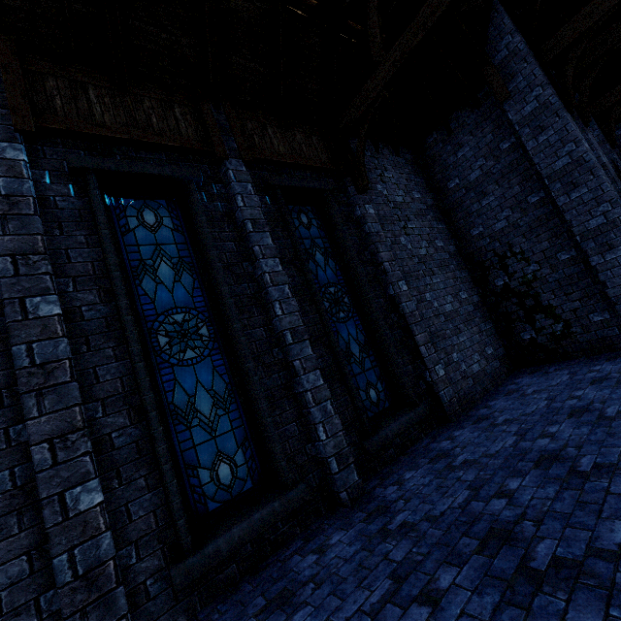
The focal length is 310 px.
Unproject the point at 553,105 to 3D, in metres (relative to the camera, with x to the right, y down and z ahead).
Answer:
(5.28, -4.46, 6.75)

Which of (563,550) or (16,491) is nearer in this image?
(563,550)

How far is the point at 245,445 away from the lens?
436 cm

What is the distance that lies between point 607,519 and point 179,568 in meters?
3.94

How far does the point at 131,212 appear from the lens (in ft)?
15.2

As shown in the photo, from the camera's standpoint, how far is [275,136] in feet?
20.6

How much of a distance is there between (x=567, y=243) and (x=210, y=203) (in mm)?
7890

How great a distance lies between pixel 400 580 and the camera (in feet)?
8.85

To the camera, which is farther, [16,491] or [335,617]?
[16,491]

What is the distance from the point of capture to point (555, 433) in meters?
4.24

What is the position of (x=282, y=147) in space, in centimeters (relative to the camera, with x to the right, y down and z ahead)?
(-56, -331, 628)

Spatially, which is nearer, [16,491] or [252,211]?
[16,491]

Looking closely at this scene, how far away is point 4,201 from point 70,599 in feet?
12.9

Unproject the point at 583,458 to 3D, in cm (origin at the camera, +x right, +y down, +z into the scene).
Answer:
(304, 165, 345)

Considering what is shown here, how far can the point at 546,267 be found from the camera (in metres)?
7.58

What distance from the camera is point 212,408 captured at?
169 inches

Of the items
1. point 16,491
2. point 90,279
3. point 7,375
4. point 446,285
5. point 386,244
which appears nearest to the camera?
point 16,491

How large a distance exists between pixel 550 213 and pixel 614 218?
121cm

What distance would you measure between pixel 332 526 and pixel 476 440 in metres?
2.66

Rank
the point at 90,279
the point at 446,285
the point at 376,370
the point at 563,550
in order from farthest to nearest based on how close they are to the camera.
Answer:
1. the point at 446,285
2. the point at 376,370
3. the point at 90,279
4. the point at 563,550

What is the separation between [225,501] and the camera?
3984 millimetres

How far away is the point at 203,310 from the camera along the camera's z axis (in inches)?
185

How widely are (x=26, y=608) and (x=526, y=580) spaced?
4.09 m
